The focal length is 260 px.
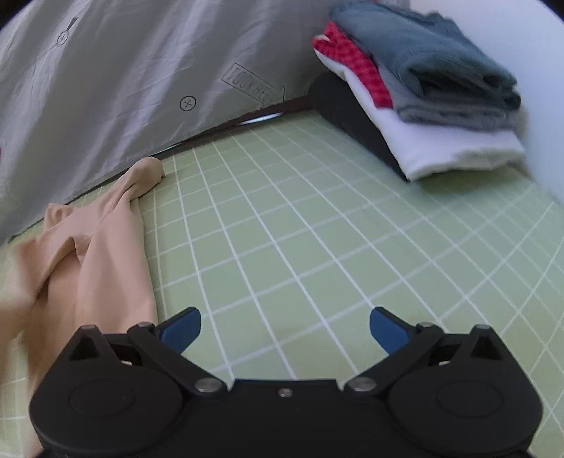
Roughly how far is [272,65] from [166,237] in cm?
32.9

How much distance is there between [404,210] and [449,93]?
0.499ft

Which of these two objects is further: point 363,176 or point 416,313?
point 363,176

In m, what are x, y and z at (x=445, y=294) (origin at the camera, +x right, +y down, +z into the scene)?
(0.129, 0.041, 0.186)

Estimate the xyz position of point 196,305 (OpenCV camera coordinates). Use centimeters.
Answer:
(-7.6, 5.1, 20.4)

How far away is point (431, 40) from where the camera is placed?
0.594ft

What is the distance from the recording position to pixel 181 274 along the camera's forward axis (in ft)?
0.750

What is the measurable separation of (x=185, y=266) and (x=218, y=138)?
0.976ft

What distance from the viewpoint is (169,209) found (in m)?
0.303

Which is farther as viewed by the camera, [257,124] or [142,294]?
[257,124]

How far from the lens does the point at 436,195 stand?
0.898 feet

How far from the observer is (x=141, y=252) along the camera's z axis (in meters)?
0.235

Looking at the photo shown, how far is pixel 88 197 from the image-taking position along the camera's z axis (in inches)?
14.79

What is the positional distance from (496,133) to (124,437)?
0.410 meters

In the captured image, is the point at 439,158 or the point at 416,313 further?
the point at 439,158

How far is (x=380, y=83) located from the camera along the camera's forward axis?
248mm

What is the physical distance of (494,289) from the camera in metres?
0.180

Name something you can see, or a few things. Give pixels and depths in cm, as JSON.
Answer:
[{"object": "grey sheet", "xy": [123, 70], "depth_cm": 29.3}]
